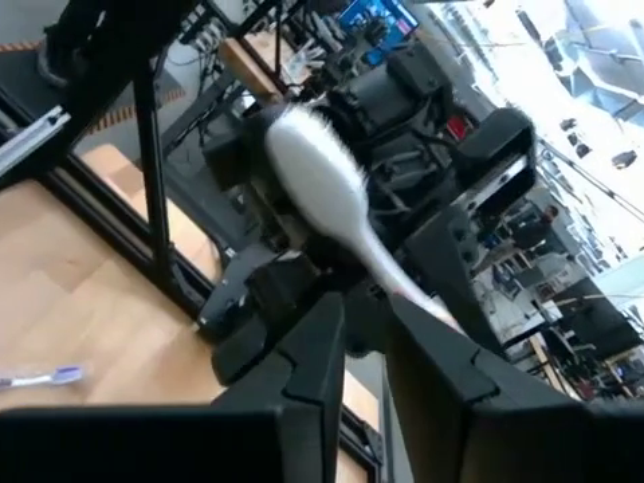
Prompt: Depth to pixel (x=334, y=121), please. Answer in cm. Just the number.
Response: 27.2

Prompt: What's the range from the camera to pixel (x=459, y=35)? Answer in cm. Just the number.
Response: 480.7

Prompt: Depth comparison between pixel (x=121, y=372) and pixel (x=546, y=63): which is farther?
Response: pixel (x=546, y=63)

Prompt: Need to know how much deeper pixel (x=239, y=163) is than pixel (x=401, y=238). Answer in cm. Just the number.
Response: 6.7

Prompt: What's the distance to pixel (x=353, y=388) from the camera position? Answer in cm. Just the number.
Response: 89.0

Prompt: How much distance lies between pixel (x=334, y=121) and pixel (x=121, y=372), point to point? Answer in cm. Just the number.
Response: 41.6

